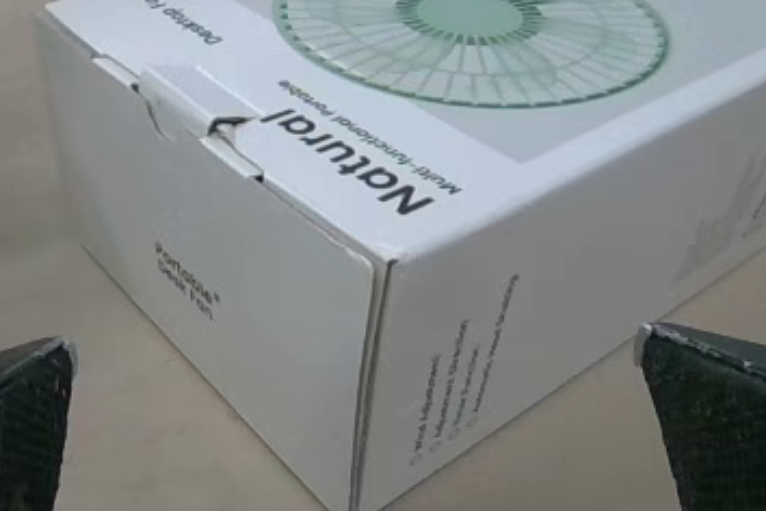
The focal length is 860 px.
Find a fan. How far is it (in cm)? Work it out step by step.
Location: (453, 24)
Opposite edges: (275, 10), (667, 42)
Apparent size = √((667 − 275)² + (42 − 10)²) = 393 px
Real size ≈ 10.8 cm
Depth = focal length × real size / apparent size = 860 × 10.8 / 393 = 23.6 cm
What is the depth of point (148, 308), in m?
0.262
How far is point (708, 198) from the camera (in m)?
0.235
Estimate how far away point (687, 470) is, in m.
0.093
